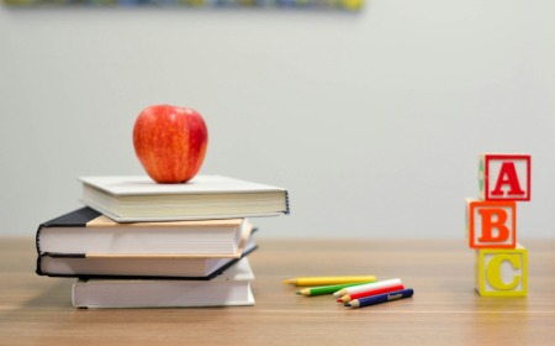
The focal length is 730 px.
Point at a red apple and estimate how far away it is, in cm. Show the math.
Location: (170, 142)
Opposite edges: (157, 106), (184, 181)
Size in pixels = sqrt((184 - 157)^2 + (181 - 106)^2) = 80 px
Actual size ≈ 8.3 cm
Distance from the camera = focal length * actual size / size in pixels = 730 * 8.3 / 80 = 75.7 cm
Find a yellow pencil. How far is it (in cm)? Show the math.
Location: (329, 281)
Opposite edges: (284, 282), (375, 278)
Size in pixels = sqrt((375 - 284)^2 + (282 - 278)^2) = 91 px
Actual size ≈ 9.0 cm
Distance from the camera = focal length * actual size / size in pixels = 730 * 9.0 / 91 = 72.2 cm
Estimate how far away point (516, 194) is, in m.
0.70
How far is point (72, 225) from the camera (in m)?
0.65
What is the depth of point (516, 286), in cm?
69.6
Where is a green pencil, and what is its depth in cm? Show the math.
Location: (327, 288)
Opposite edges: (296, 293), (374, 281)
Size in pixels = sqrt((374 - 296)^2 + (293 - 281)^2) = 79 px
Actual size ≈ 7.5 cm
Distance from the camera = focal length * actual size / size in pixels = 730 * 7.5 / 79 = 69.3 cm
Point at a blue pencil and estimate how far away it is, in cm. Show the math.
Location: (380, 298)
Opposite edges: (345, 305), (413, 291)
Size in pixels = sqrt((413 - 345)^2 + (305 - 291)^2) = 69 px
Actual size ≈ 6.3 cm
Distance from the camera = focal length * actual size / size in pixels = 730 * 6.3 / 69 = 66.7 cm
